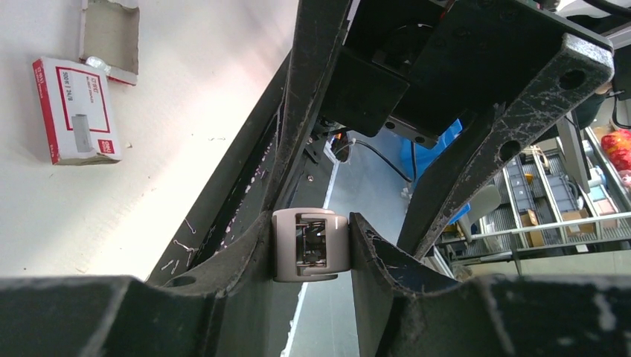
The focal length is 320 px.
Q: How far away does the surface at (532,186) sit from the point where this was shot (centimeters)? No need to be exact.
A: 398 centimeters
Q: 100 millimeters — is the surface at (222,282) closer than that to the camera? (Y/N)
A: Y
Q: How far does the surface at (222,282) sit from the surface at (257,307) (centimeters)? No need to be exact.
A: 2 centimeters
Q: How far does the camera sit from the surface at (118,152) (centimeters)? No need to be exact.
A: 23 centimeters
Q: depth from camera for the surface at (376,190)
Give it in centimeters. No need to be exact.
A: 62 centimeters
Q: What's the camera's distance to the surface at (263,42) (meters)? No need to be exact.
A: 0.44 meters
